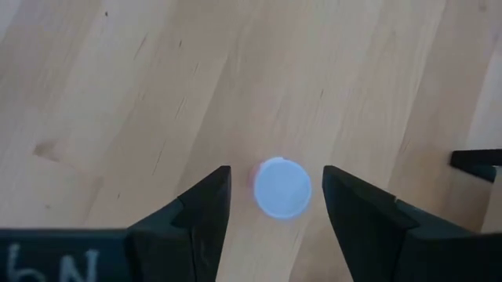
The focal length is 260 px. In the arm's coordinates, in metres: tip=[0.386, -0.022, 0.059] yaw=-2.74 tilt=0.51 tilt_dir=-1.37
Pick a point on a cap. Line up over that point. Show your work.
Cap: at (282, 188)
Going straight down, the gripper lands at: (271, 183)
Error right in the image ≈ 0.006 m
Error up in the image ≈ -0.002 m
Image right, in the arm's axes = (cos(yaw), sin(yaw)) = (cos(-2.74), sin(-2.74)) = (-0.920, -0.391)
Image up, in the arm's axes = (-sin(yaw), cos(yaw)) = (0.391, -0.920)
Move = error right × image right + error up × image up = 0.006 × (-0.920, -0.391) + (-0.002) × (0.391, -0.920) = (-0.006, -0.001) m
Goal = tip + move = (0.386, -0.022) + (-0.006, -0.001) = (0.380, -0.023) m
Length of the move = √((-0.006)² + (-0.001)²) = 0.006 m
Lined up to begin with (within 0.02 m)? 0.006 < 0.02, so yes
